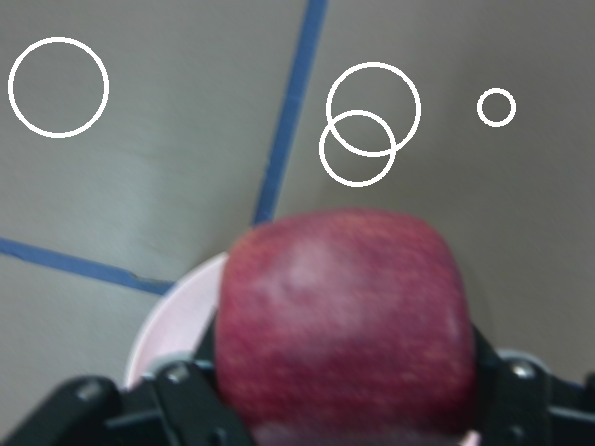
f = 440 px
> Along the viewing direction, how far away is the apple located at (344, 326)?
10.6 cm
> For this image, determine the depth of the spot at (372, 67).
22.7 cm
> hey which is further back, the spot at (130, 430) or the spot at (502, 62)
The spot at (502, 62)
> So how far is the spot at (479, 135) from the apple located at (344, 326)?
17.0 cm
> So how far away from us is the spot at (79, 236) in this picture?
24.3 cm
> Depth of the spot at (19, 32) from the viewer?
22.2 cm
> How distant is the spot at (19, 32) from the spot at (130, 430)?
21.9 cm
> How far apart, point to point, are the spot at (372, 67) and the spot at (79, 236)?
18.5 cm
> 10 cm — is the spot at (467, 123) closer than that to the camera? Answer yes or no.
No
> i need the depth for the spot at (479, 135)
23.4 cm
